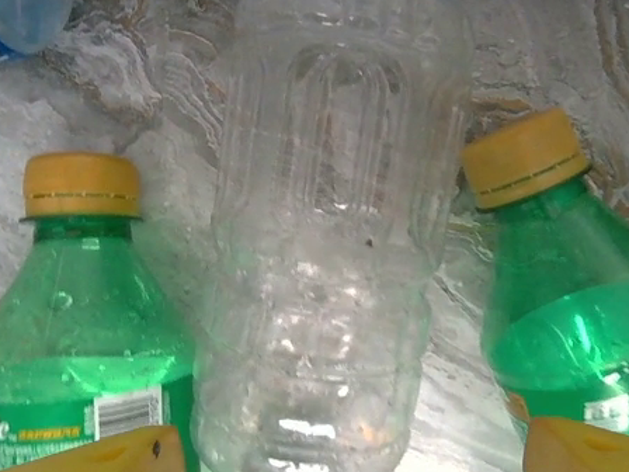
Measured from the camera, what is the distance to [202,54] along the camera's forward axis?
6.92 inches

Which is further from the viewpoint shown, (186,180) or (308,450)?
(186,180)

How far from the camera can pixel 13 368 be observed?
0.134 m

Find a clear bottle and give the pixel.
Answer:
(333, 254)

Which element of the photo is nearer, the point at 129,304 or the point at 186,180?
the point at 129,304

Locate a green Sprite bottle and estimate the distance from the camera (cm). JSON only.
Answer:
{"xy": [68, 339], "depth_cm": 13.8}

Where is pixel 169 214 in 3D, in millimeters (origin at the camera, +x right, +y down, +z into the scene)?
(-47, -7, 182)

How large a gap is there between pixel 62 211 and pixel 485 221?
12.7 centimetres

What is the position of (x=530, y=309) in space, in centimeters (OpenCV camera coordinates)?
(5.7, 1.9, 14.0)

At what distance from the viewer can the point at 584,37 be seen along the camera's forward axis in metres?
0.171

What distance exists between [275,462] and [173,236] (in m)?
0.081

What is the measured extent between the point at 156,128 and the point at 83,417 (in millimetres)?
91

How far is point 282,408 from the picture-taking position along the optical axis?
5.37 inches

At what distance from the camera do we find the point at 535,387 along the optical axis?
0.136 metres

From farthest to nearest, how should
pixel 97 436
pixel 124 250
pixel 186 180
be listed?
pixel 186 180 → pixel 124 250 → pixel 97 436

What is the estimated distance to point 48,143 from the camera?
18.1 cm

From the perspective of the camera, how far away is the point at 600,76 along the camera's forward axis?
6.79 inches

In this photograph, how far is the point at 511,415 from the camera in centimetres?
15.1
